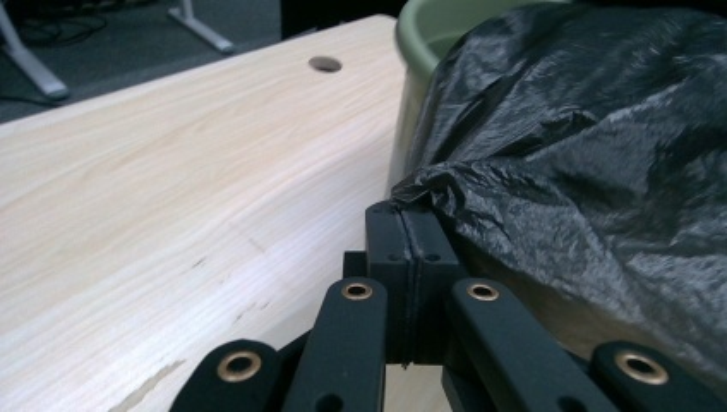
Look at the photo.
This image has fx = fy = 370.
Going by depth from the camera, is the point at column 266, row 33 the nearer one relative to the point at column 283, row 227? Reply YES or NO.
Answer: NO.
What's the camera's distance to the point at column 210, row 302? A rough figure will do. Write numbers in words.
Answer: Twenty-eight centimetres.
camera to the point at column 636, row 102 longer than camera to the point at column 294, row 194? Reply YES or NO.
Answer: NO.
For this image, determine the depth of the point at column 103, row 18. A rough figure will do. Write numbers in words.
Answer: One hundred eighty-five centimetres.
Is the point at column 566, row 323 less than 6.3 centimetres out from the lens? Reply YES or NO.
Answer: NO.
Report the point-to-point distance between the point at column 283, row 227 and the point at column 103, row 18. A rough figure will do. Write numbers in words.
Answer: Two hundred eighteen centimetres.
Tell me the distance between the point at column 636, row 102 and the point at column 294, row 194. A rough figure will do. Write numbers in words.
Answer: Thirty centimetres.
